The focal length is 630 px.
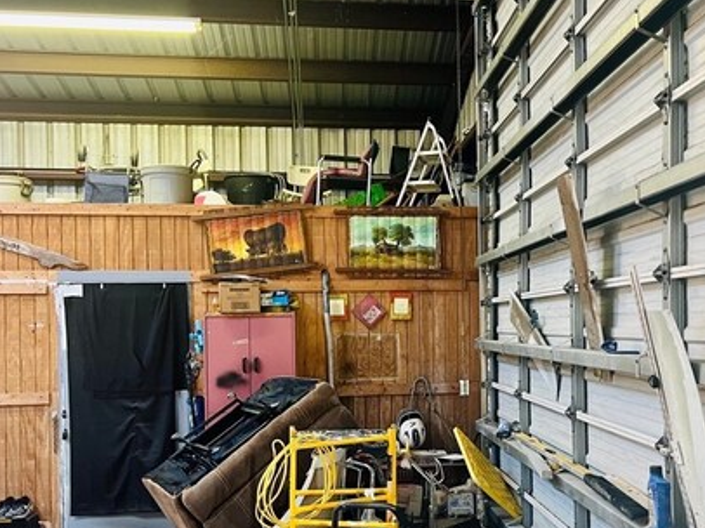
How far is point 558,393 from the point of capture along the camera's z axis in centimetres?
351

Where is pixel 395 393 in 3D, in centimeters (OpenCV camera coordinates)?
(41, 124, 590)

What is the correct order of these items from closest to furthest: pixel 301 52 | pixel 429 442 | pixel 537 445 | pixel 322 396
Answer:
pixel 537 445, pixel 322 396, pixel 429 442, pixel 301 52

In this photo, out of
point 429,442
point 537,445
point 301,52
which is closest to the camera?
point 537,445

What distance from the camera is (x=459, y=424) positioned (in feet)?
19.2

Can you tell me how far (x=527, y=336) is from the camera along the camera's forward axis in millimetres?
3884

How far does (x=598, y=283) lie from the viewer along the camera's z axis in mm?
2843

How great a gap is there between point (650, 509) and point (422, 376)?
384 centimetres

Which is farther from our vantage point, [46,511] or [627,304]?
[46,511]

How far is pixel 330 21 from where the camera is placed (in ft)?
21.3

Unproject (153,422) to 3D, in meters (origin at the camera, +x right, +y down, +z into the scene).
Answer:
(-1.76, 1.44, 5.77)

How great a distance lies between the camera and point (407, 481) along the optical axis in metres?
5.12

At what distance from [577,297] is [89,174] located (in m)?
4.93

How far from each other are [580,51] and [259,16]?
13.8 feet

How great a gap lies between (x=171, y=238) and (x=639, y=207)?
461cm

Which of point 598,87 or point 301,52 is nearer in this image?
point 598,87

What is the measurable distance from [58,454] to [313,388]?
8.33 ft

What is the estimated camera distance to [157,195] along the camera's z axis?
631cm

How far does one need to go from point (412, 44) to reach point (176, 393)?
14.8ft

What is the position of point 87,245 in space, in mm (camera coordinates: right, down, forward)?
(-2360, -140, 6037)

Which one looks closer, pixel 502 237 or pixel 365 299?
pixel 502 237

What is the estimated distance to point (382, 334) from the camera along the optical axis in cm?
598

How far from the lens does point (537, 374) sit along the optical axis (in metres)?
3.95
